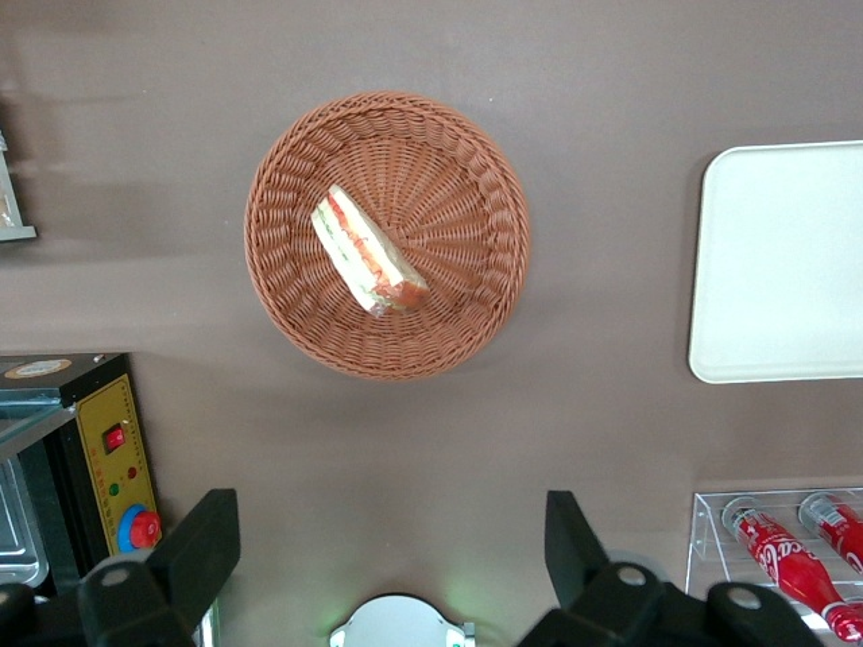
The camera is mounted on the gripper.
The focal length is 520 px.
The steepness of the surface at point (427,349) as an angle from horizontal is 52 deg.
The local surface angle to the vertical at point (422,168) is 85 deg.
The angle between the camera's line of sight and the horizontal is 75 deg.
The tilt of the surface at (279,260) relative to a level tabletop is 59 deg.
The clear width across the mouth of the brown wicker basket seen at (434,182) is 11 in.
